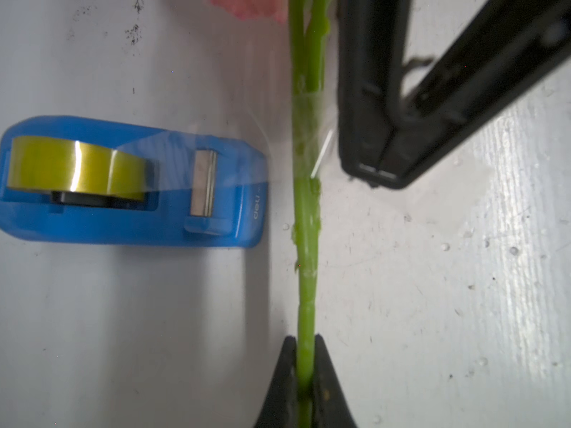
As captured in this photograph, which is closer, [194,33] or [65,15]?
[194,33]

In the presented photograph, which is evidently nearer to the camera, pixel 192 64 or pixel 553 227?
pixel 553 227

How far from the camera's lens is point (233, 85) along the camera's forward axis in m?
0.15

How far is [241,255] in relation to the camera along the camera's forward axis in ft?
0.45

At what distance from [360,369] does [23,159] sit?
0.16 metres

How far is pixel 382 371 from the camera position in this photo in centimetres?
11.5

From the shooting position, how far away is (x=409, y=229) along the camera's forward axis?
4.59 inches

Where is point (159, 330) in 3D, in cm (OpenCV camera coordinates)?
(-7.3, 6.4, 14.7)

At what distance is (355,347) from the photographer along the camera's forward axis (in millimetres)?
119

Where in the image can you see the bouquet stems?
(307,229)

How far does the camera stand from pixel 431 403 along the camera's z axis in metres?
0.11

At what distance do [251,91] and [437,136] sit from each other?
0.12 m

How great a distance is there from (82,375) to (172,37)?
20.7cm

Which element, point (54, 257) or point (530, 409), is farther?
point (54, 257)

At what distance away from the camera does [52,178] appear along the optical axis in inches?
3.75

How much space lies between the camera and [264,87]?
5.59 inches

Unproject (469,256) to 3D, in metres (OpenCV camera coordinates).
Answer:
(0.088, 0.019, 0.109)

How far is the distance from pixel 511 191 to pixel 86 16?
29.0 centimetres
